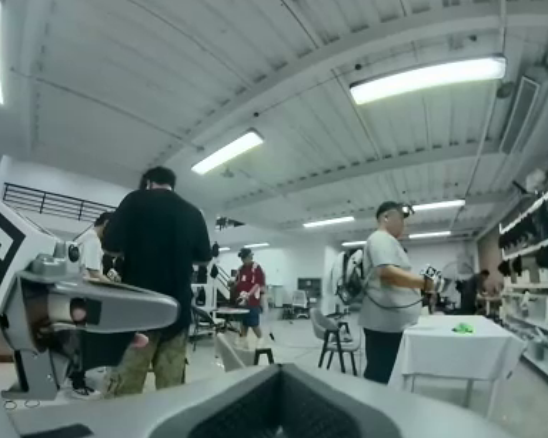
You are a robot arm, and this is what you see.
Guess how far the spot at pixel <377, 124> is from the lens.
~2396 mm
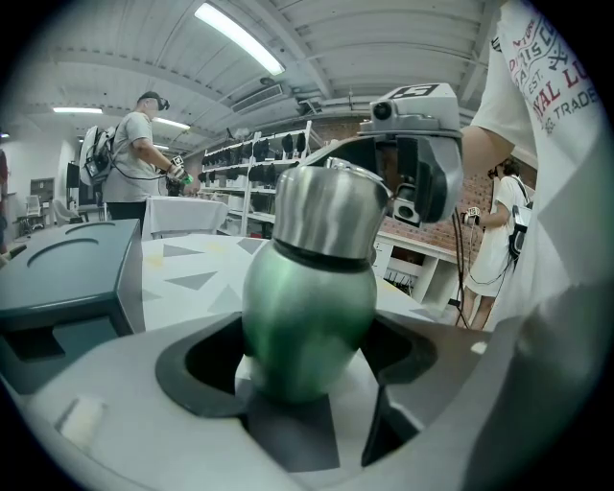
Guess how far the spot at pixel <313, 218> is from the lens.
~70 mm
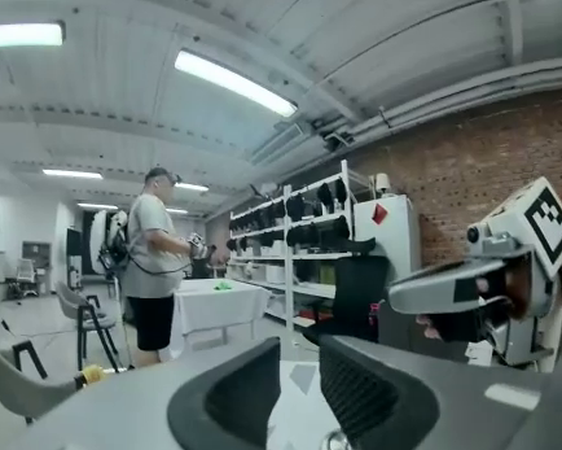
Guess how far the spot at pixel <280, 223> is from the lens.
~2983 mm
